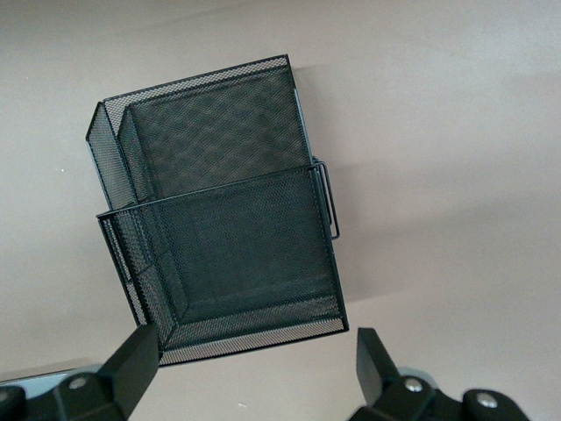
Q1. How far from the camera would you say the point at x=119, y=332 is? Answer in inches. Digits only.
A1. 22.5

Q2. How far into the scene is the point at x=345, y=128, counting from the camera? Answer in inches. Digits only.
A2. 19.5

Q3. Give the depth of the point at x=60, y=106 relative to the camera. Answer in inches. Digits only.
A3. 19.6

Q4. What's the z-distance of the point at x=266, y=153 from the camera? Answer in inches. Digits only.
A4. 19.9

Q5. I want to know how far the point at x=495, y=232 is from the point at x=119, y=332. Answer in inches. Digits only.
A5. 24.9

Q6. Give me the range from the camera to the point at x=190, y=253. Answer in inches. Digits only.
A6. 21.1

